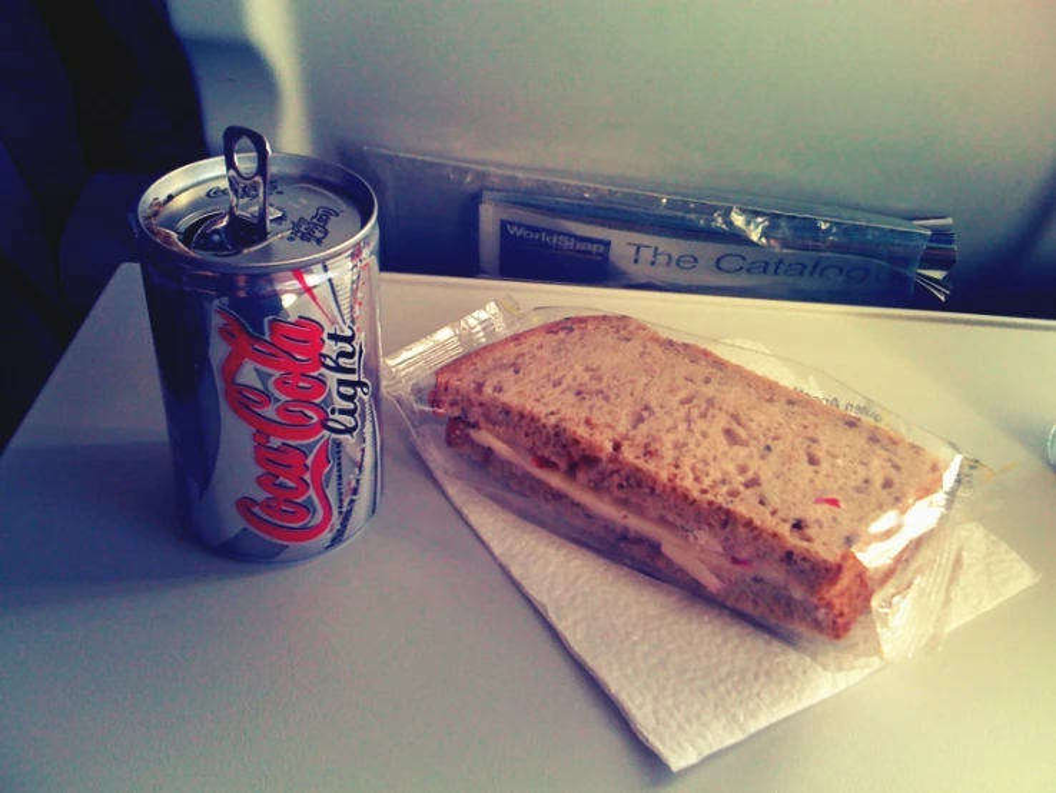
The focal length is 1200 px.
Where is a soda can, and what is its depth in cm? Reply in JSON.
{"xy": [265, 347], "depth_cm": 25.0}
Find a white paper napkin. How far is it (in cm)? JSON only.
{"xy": [688, 639], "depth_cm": 28.5}
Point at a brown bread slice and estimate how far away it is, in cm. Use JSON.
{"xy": [684, 465], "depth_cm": 30.2}
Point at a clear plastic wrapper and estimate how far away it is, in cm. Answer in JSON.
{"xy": [877, 544], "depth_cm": 29.1}
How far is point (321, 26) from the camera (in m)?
0.356
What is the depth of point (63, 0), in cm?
41.2
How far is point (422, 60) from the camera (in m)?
0.364
